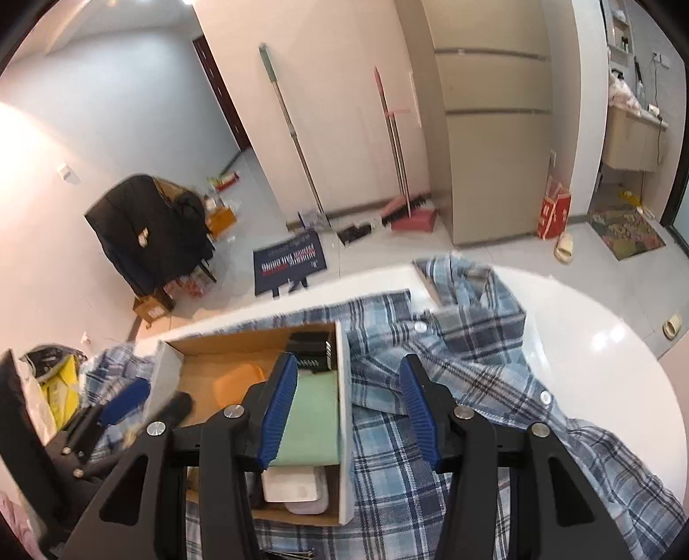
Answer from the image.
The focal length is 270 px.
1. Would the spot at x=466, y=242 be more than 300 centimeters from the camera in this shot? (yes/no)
no
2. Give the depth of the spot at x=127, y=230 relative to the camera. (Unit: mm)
Roughly 1050 millimeters.
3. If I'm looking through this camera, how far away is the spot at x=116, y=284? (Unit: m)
1.440 meters from the camera.
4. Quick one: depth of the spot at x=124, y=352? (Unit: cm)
I'd estimate 36.2 centimeters.
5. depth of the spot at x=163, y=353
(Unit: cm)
The depth is 27.9 centimeters.
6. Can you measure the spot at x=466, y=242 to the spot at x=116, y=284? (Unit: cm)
Close to 226.0 centimeters.
